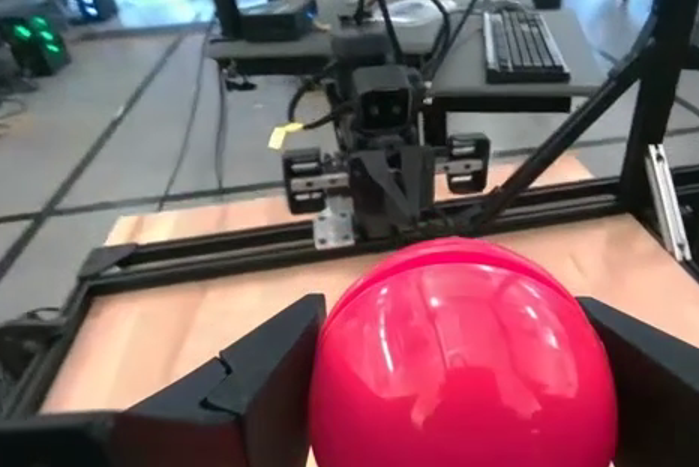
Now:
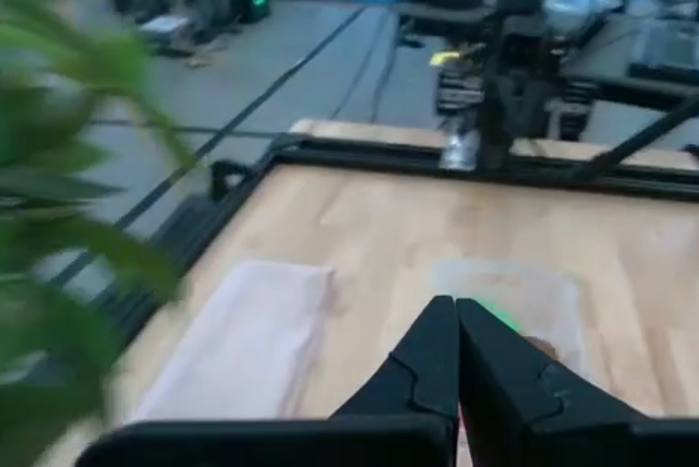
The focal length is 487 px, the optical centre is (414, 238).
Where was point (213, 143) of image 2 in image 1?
[31, 233]
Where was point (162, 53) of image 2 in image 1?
out of view
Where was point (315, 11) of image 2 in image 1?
[126, 48]
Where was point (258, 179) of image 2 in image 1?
[74, 327]
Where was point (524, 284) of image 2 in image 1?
hidden
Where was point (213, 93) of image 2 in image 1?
[18, 169]
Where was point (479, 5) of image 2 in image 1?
[309, 31]
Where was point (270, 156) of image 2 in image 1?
[84, 290]
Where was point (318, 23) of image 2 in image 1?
[133, 61]
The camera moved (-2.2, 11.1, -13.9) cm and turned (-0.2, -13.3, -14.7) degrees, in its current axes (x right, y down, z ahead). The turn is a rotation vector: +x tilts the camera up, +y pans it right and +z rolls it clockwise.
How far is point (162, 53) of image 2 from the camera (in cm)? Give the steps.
Match in image 1: out of view, so can't triangulate
Estimated depth ≈ 384.5 cm
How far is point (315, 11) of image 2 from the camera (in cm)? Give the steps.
Match in image 1: (126, 48)
Lens distortion: small
Corrected for the turn = (126, 48) rotated by (0.2, 13.3, 14.7) degrees = (312, 15)
Parallax in y = 15 - 11 = 4 px, too small to triangulate
Estimated depth ≈ 507.7 cm
